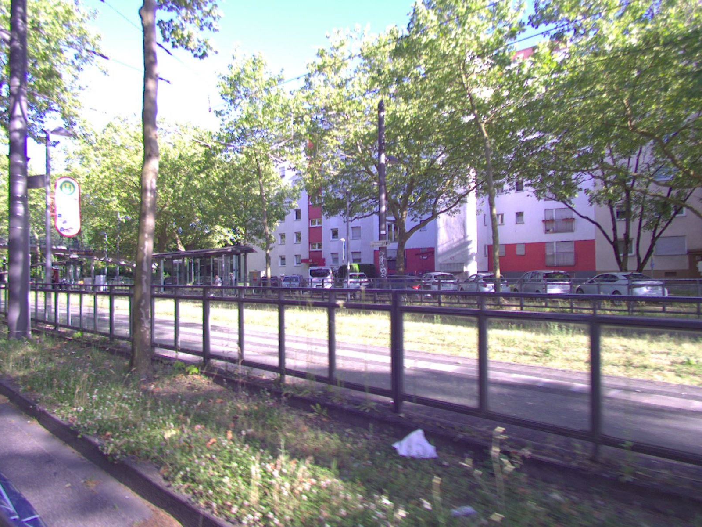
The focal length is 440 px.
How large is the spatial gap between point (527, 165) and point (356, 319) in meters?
17.7

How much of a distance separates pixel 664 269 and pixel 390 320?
98.9 feet

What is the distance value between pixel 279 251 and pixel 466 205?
26.2 metres

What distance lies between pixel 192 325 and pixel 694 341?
1007 cm

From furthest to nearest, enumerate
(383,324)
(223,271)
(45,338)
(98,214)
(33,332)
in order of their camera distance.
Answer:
(98,214), (223,271), (383,324), (33,332), (45,338)

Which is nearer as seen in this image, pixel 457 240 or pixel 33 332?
pixel 33 332

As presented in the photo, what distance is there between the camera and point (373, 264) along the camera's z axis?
47582 millimetres

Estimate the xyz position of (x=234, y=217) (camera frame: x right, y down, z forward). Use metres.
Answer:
(-11.24, -4.30, 42.17)

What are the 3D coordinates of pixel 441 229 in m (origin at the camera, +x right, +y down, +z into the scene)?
(7.97, -2.87, 38.82)

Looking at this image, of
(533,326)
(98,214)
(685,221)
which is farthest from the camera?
(98,214)

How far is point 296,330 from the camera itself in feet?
36.0

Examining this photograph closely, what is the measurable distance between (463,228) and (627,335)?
1121 inches

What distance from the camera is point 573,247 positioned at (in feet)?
121

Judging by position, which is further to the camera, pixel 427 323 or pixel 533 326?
pixel 427 323

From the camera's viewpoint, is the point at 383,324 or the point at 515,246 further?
the point at 515,246

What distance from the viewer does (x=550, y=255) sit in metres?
37.8

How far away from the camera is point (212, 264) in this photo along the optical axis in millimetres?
71443

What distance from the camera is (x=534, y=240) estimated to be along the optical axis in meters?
38.5

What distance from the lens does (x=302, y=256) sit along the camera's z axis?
53159mm

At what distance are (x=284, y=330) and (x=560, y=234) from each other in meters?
33.2

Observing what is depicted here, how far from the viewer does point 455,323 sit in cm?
1202

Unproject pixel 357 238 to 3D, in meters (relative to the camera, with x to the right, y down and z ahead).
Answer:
(0.74, -2.70, 49.01)

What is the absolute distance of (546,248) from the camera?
3799 centimetres
